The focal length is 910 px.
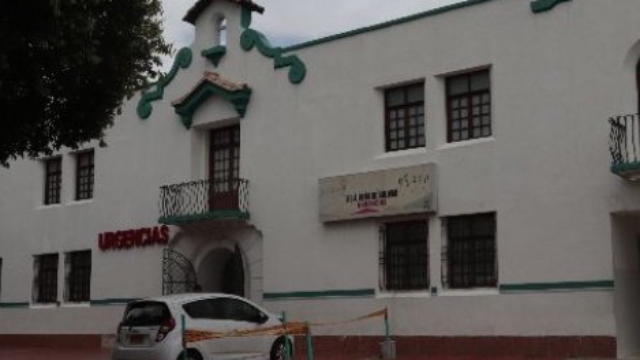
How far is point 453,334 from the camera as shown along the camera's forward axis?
18183 millimetres

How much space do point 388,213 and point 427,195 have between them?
102cm

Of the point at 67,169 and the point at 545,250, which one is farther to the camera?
the point at 67,169

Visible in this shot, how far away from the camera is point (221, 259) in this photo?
23671 mm

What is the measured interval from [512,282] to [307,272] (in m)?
5.13

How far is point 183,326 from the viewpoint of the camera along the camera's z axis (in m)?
14.3

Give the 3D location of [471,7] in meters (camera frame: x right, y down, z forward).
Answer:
(3.13, -3.57, 18.65)

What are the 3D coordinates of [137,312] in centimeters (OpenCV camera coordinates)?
(-314, 229, 1591)

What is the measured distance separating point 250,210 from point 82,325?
6.81 metres

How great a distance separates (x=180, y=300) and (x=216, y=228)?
21.7 ft

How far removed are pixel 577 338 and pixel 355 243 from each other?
213 inches

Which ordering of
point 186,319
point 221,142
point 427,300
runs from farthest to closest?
1. point 221,142
2. point 427,300
3. point 186,319

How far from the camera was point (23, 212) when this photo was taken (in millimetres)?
27686

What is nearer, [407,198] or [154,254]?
[407,198]

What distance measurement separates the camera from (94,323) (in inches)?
987

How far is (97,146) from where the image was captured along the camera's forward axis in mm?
25627

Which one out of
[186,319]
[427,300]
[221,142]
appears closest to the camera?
[186,319]

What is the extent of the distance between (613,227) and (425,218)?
4057mm

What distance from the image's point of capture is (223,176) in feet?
75.6

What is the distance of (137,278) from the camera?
24.1m

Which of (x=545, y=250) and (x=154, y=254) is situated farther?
(x=154, y=254)

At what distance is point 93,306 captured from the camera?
25.1 metres

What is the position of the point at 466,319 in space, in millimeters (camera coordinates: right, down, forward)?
(2909, 2788, 18056)
